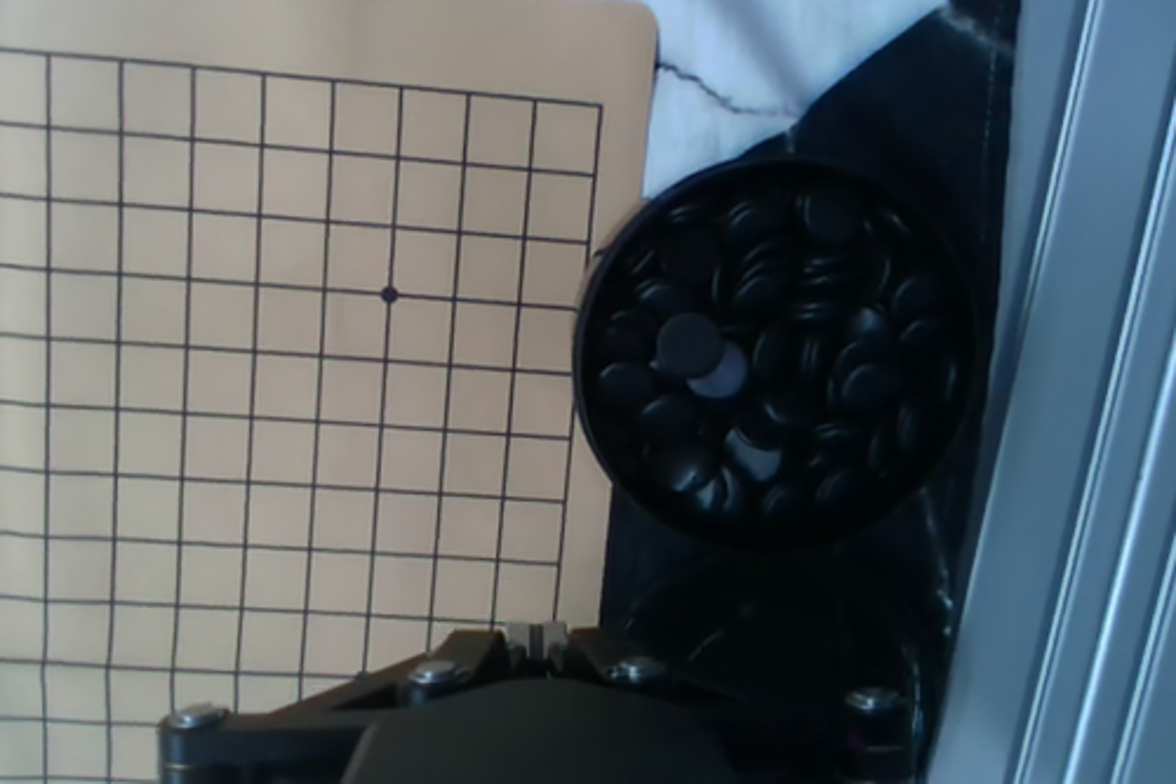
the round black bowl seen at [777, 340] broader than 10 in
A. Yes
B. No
B

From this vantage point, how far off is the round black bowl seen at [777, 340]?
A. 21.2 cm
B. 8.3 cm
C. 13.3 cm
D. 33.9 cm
D

